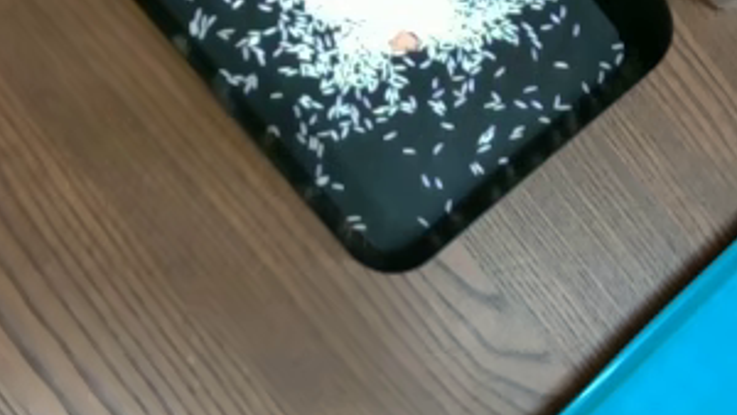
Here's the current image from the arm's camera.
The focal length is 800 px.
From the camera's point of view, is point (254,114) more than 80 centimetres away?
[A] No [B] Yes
A
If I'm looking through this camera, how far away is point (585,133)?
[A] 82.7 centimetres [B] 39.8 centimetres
B
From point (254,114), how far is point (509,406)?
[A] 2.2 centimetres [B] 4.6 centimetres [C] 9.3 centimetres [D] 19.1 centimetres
D
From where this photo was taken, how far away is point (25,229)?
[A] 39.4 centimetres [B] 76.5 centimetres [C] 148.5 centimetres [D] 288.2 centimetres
A
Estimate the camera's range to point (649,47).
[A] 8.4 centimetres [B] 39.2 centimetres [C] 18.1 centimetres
B
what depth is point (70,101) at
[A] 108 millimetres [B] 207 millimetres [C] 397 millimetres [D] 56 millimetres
C
